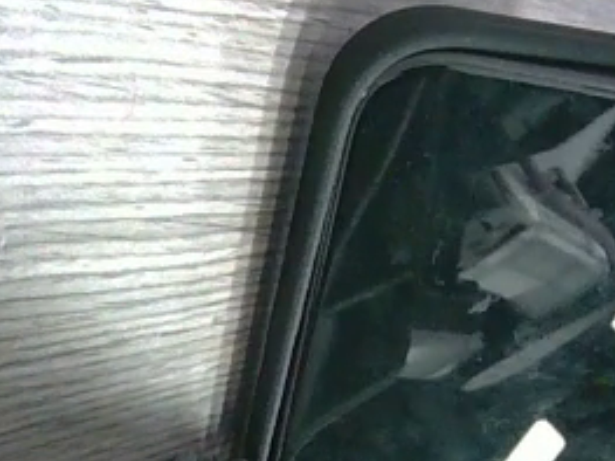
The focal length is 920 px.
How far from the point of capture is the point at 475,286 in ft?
0.46

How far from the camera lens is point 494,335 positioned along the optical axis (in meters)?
0.14

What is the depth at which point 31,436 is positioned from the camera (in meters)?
0.11

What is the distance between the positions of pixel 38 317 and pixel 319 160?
43 millimetres

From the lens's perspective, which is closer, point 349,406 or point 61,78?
point 61,78

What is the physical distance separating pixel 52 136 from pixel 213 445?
0.07 m

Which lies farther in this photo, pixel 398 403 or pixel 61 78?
pixel 398 403

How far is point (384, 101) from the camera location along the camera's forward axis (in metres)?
0.12

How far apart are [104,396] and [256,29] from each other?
0.05m

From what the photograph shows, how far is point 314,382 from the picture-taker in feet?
0.47

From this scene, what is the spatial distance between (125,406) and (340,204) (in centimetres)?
4.1

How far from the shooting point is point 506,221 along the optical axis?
136mm

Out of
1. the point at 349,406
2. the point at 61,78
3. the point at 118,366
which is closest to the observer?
the point at 61,78

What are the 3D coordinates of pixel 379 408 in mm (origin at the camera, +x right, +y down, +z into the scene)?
(12, 29, 147)

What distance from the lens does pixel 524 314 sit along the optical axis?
0.475ft

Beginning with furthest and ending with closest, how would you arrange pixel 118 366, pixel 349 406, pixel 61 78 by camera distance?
1. pixel 349 406
2. pixel 118 366
3. pixel 61 78

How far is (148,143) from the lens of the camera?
0.11 m

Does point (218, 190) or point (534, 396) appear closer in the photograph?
point (218, 190)

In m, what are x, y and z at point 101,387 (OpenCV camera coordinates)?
(-0.027, 0.021, 0.120)

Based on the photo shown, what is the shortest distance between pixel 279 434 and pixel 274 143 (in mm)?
47

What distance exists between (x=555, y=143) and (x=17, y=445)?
0.271ft

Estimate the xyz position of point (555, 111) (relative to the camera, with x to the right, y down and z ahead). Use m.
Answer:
(0.033, -0.016, 0.129)

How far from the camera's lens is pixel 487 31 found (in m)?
0.13
